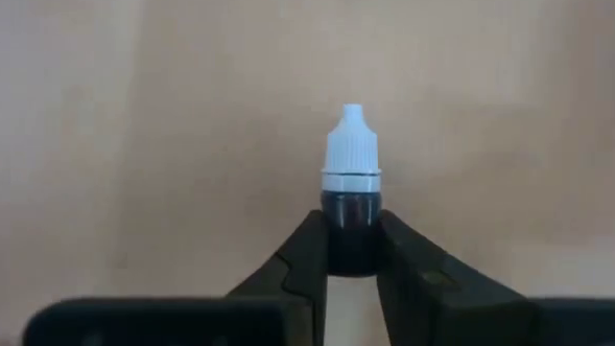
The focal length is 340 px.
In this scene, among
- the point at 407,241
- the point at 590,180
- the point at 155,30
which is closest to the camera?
the point at 407,241

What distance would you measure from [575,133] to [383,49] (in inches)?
3.39

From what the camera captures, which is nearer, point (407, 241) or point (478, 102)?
point (407, 241)

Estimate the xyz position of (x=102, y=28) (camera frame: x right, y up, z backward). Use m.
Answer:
(-0.069, 0.049, -0.114)

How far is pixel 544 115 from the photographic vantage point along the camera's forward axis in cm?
13.3

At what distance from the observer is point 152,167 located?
0.120 metres

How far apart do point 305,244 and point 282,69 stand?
0.223 feet

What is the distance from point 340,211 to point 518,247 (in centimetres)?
8.8

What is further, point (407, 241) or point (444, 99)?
point (444, 99)

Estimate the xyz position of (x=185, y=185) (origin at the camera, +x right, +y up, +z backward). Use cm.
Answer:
(-4.3, -0.4, -12.1)

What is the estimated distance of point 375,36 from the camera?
124mm

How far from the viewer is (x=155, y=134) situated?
0.119 m

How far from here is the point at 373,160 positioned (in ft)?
0.327

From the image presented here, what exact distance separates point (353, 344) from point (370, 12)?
126 millimetres

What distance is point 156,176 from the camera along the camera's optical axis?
0.394 ft

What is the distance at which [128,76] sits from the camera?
0.382ft

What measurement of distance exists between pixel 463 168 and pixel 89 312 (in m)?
0.128

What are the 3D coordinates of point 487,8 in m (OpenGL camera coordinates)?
(0.068, 0.062, -0.127)

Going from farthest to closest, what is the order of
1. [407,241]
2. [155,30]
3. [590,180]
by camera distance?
1. [590,180]
2. [155,30]
3. [407,241]

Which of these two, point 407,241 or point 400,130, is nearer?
point 407,241

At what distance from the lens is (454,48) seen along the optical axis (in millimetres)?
127

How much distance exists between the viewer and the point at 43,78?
114 millimetres

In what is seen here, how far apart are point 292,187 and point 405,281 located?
63 millimetres
